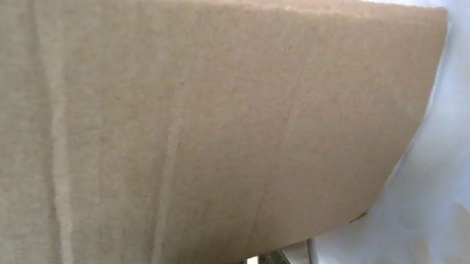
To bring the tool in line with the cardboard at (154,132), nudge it left.
